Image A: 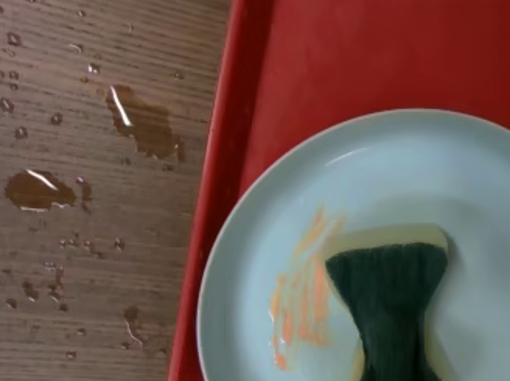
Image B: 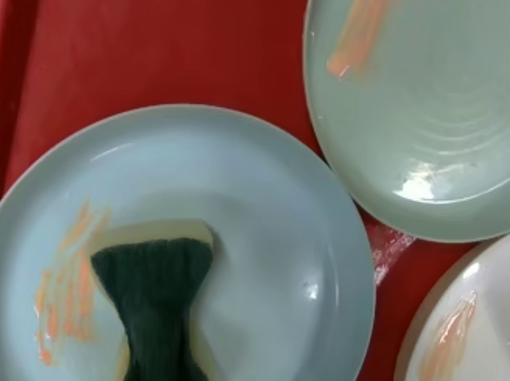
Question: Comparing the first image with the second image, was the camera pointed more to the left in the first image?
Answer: Yes.

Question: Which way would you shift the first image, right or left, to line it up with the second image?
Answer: Left.

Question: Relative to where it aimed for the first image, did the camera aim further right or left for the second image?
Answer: Right.

